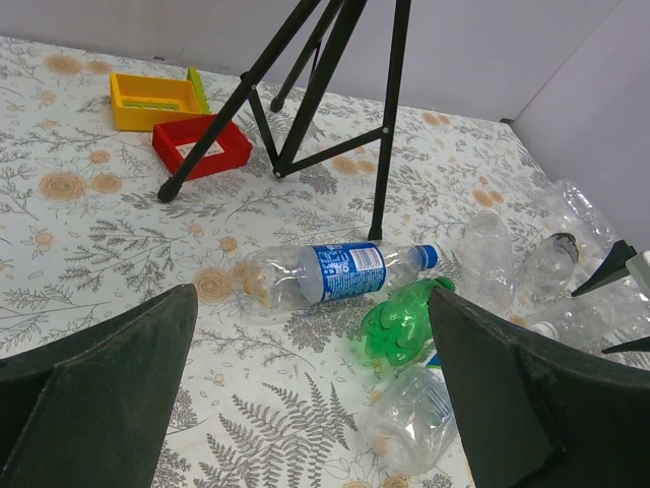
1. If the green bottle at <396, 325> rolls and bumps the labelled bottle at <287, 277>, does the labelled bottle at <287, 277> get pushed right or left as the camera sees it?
left
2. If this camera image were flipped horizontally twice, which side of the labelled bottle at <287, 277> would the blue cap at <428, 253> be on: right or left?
right
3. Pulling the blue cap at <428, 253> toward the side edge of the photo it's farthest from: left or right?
left
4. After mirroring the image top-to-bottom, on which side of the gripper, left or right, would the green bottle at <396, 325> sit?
right
